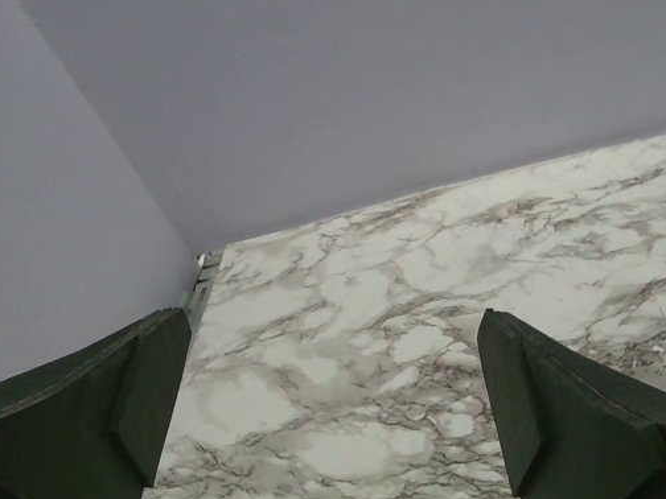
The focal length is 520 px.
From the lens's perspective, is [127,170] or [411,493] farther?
[127,170]

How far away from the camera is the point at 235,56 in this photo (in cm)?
60.4

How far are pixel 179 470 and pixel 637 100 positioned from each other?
65.0 centimetres

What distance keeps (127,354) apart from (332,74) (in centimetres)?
55.0

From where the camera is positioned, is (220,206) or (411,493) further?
(220,206)

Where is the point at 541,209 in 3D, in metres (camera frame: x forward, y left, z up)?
(0.583, -0.239, 0.046)

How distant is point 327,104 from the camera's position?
63.6 centimetres

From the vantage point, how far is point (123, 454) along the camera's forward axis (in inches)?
4.36

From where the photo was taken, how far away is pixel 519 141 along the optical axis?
0.649 meters

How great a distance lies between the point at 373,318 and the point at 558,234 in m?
0.218

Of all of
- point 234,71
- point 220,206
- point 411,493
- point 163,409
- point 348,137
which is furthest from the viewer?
point 220,206

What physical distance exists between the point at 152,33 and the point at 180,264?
30.7 centimetres

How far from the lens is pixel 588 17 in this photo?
21.71 inches

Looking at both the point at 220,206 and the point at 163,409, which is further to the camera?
the point at 220,206

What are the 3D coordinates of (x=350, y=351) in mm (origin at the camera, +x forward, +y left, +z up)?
(518, -18, -103)

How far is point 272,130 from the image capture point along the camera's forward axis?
66.0cm

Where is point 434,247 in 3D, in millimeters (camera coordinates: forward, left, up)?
(597, -117, 2)

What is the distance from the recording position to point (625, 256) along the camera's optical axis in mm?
489

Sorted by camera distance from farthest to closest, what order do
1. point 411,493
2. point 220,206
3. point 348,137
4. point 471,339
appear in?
point 220,206 > point 348,137 > point 471,339 > point 411,493

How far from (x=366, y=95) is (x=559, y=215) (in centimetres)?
26.5

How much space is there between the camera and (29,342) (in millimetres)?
477

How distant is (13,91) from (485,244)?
0.517m

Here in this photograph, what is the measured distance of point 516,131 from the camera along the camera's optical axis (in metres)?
0.640
